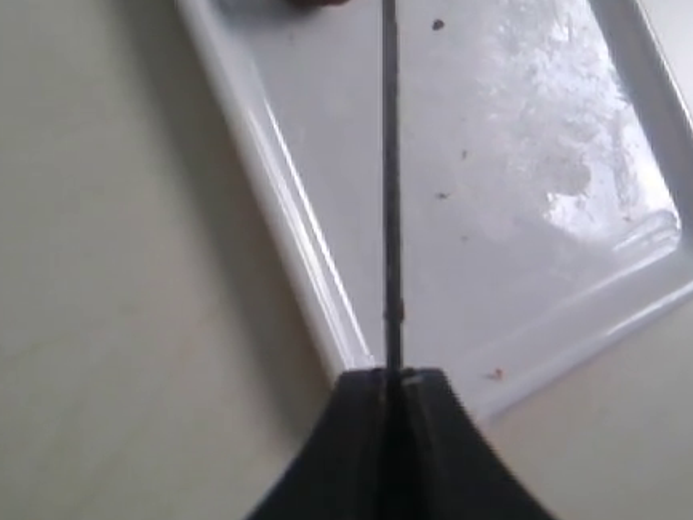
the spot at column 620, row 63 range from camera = 32 cm
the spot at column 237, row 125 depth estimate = 23 cm
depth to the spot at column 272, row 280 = 23 cm
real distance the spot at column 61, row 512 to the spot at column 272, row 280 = 8 cm
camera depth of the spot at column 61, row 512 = 19 cm
